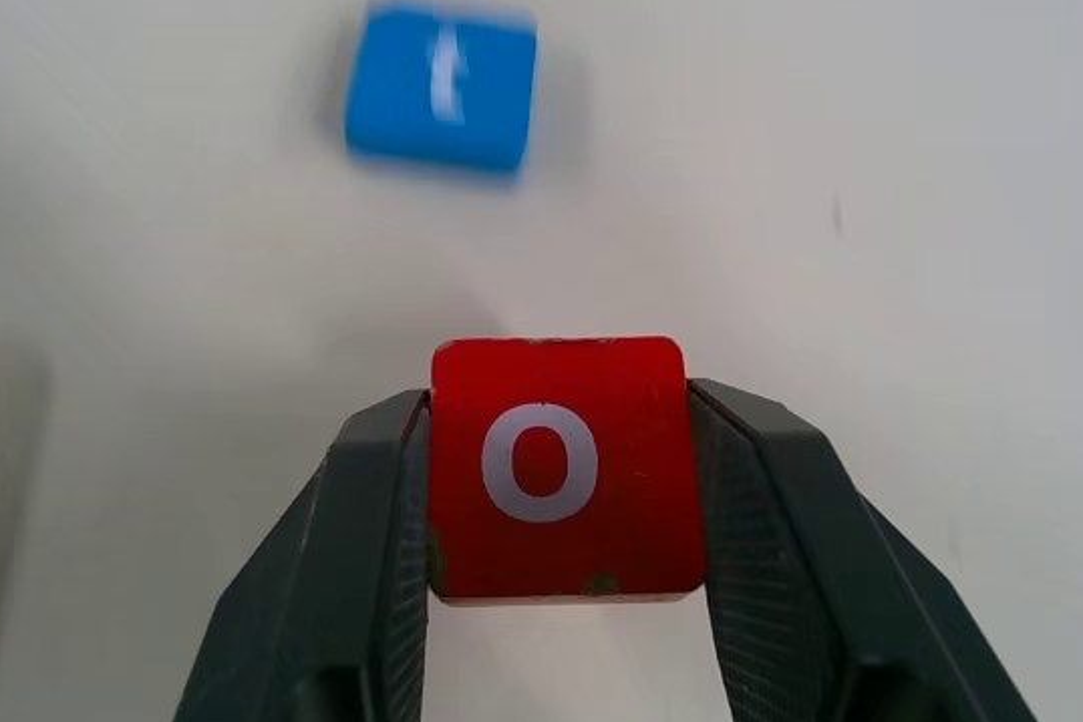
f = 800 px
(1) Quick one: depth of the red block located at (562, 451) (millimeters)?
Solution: 96 millimeters, roughly.
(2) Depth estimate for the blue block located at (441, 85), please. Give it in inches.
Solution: 5.6 inches from the camera.
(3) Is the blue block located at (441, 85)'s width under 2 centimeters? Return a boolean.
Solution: False
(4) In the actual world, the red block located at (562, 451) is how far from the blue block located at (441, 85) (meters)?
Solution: Roughly 0.079 meters.
